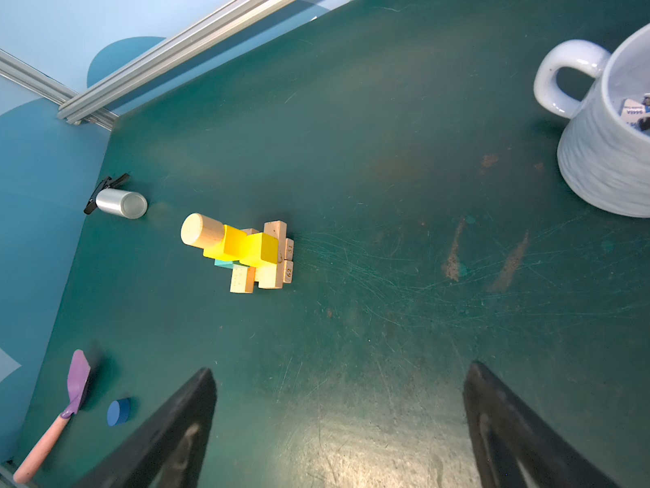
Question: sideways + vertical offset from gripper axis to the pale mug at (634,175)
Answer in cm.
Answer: It's 19.4 cm to the right and 3.4 cm up in the gripper's frame.

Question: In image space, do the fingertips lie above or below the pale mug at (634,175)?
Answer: The fingertips appear below the pale mug at (634,175) in the image.

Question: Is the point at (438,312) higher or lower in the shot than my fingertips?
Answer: In the shot, the point at (438,312) appears higher than the fingertips.

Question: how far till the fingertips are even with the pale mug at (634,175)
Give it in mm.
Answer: Approximately 104 mm.

